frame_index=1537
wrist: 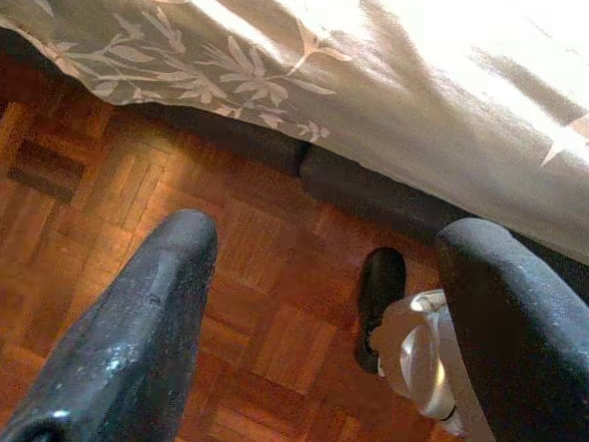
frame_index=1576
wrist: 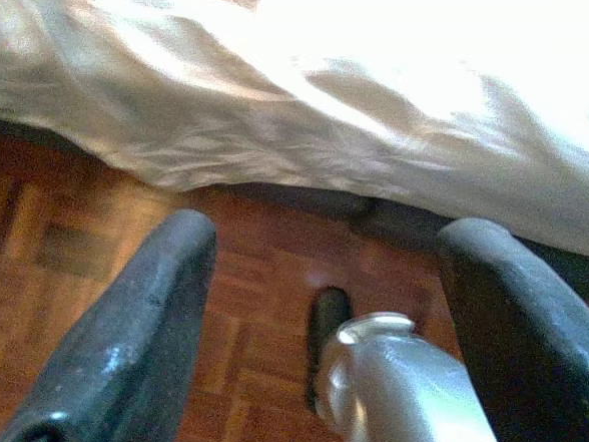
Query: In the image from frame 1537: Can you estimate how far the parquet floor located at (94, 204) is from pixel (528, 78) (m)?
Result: 0.689 m.
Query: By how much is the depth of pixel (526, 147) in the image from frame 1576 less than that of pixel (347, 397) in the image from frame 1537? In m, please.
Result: 0.421 m.
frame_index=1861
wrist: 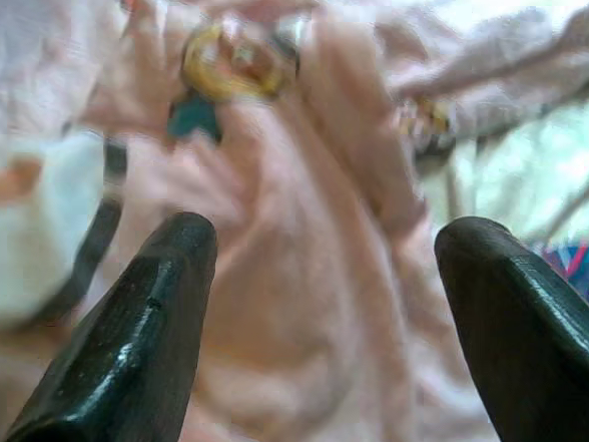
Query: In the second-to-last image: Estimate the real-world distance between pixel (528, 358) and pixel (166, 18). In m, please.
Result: 0.302 m.
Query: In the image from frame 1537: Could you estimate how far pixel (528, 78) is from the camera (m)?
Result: 0.252 m.
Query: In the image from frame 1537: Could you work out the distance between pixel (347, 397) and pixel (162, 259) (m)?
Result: 0.706 m.
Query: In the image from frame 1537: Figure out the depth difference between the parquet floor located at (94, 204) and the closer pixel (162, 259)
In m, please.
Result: 0.643 m.
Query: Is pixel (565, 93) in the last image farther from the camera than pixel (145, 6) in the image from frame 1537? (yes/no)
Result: Yes.
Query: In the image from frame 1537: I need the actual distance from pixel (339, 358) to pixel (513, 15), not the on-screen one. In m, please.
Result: 0.590 m.
